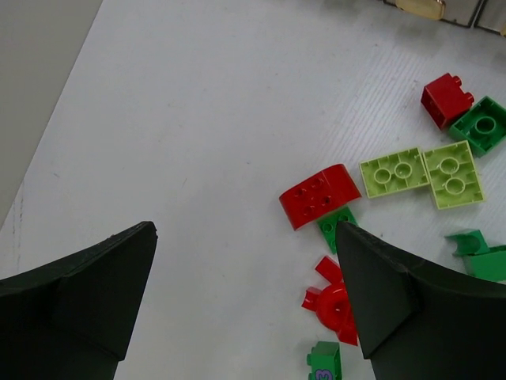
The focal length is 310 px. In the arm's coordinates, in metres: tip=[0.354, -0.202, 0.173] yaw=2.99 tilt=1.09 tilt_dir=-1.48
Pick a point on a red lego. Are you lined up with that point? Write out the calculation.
Red lego: pixel (326, 191)
Where the gripper would land if lowered vertically: (319, 233)
Error right in the image: about 0.019 m
Error up in the image: about 0.031 m
Image right, in the arm's axes = (cos(yaw), sin(yaw)) = (cos(2.99), sin(2.99)) = (-0.989, 0.151)
Image up, in the arm's axes = (-sin(yaw), cos(yaw)) = (-0.151, -0.989)
Move = error right * image right + error up * image up = 0.019 * (-0.989, 0.151) + 0.031 * (-0.151, -0.989) = (-0.023, -0.028) m
Goal = tip + move = (0.354, -0.202) + (-0.023, -0.028) = (0.331, -0.230) m
Length of the move = sqrt((-0.023)^2 + (-0.028)^2) = 0.036 m
Lined up (within 0.02 m)? 0.036 >= 0.02, so no
